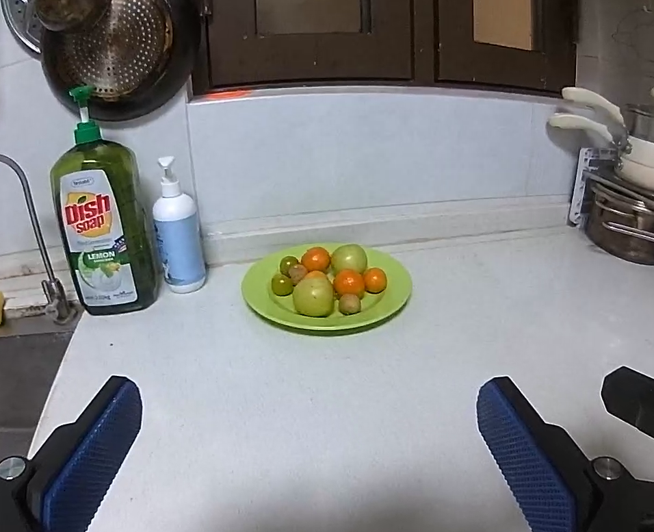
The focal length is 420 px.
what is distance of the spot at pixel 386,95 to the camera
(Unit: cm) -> 59 centimeters.
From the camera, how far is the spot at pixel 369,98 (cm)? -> 59 centimeters.
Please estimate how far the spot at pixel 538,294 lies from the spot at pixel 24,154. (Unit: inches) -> 30 inches.
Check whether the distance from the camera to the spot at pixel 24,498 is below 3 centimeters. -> No.
